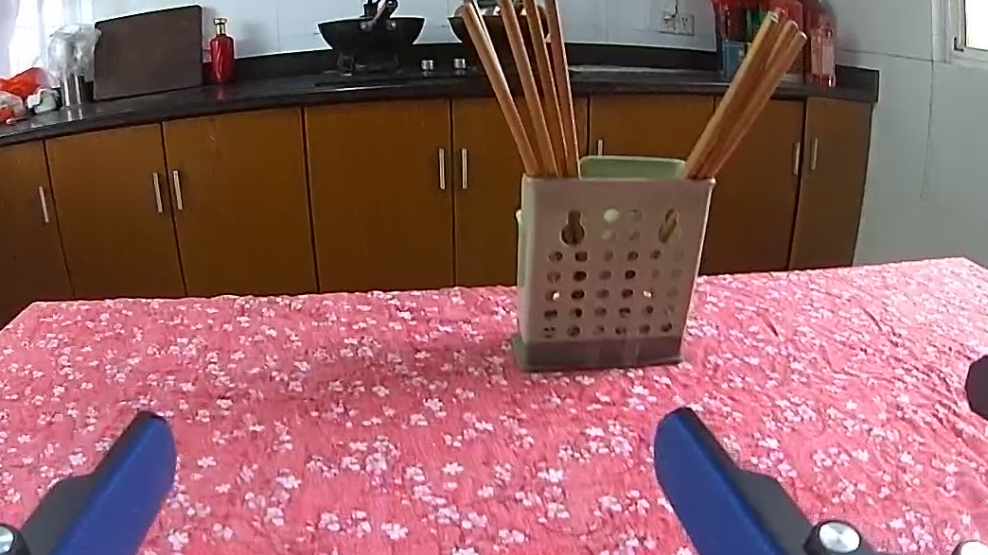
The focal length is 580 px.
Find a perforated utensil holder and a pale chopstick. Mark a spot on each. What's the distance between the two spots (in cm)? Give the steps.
Perforated utensil holder: pixel (610, 243), depth ≈ 38.1 cm
Pale chopstick: pixel (548, 166), depth ≈ 36.2 cm
Difference across the image ≈ 6.8 cm
Depth difference = 38.1 - 36.2 = 1.9 cm
Distance = √(difference across the image² + depth difference²) = √(6.8² + 1.9²) = 7.1 cm
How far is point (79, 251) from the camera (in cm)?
151.2
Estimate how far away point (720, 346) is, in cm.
43.2
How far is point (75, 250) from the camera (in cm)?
150.8
